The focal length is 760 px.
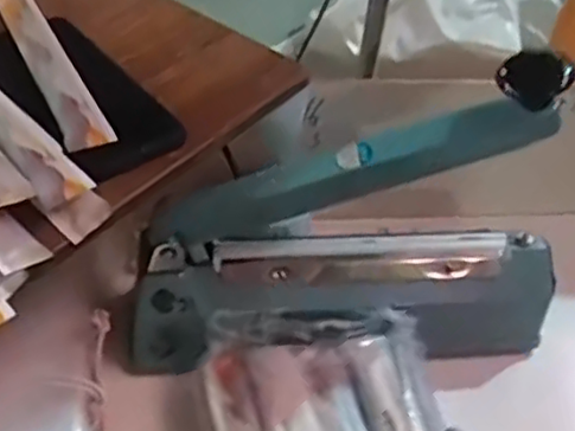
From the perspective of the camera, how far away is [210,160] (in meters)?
0.580

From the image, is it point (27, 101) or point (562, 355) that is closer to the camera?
point (27, 101)

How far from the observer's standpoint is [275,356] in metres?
0.502

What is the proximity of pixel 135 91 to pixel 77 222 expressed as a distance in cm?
11.4

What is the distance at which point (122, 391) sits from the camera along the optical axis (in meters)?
0.543

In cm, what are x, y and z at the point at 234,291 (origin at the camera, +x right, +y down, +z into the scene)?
(-3.7, 5.3, 52.1)

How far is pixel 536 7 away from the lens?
76.44 inches

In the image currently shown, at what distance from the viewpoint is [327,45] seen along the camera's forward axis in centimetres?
174.6

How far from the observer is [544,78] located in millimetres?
464

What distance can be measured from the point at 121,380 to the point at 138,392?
0.018 metres

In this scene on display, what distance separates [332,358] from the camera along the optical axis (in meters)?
0.507

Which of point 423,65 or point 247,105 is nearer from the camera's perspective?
point 247,105

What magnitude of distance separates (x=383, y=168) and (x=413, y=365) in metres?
0.137

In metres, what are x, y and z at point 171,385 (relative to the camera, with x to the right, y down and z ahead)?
(-0.081, 0.119, 0.530)

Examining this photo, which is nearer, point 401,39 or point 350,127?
point 350,127

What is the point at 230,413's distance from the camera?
0.476 metres

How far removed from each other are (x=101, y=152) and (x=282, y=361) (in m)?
0.178

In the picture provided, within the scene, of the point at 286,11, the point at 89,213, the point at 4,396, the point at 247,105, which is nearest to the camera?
the point at 89,213

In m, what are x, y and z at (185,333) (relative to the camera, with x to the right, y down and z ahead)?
(-0.070, 0.081, 0.522)

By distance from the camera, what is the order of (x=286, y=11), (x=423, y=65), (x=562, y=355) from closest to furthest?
(x=562, y=355), (x=423, y=65), (x=286, y=11)

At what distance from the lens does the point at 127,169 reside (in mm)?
465

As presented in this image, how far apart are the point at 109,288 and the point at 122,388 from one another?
8.8 cm

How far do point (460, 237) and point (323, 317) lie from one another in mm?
119
